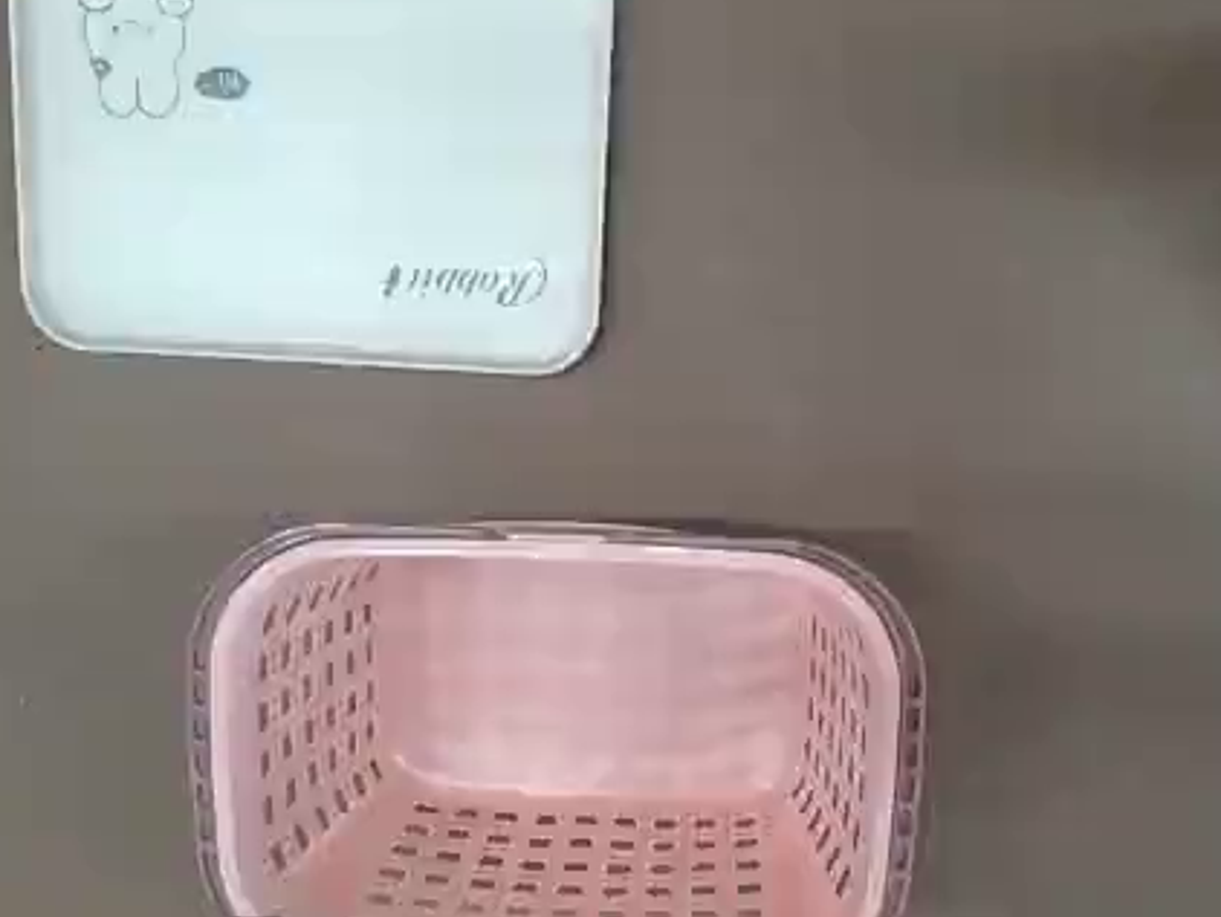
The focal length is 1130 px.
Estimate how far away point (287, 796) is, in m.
0.519
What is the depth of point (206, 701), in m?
0.462
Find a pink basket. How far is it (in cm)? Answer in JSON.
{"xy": [536, 759], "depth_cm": 63.7}
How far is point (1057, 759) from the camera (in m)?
0.637
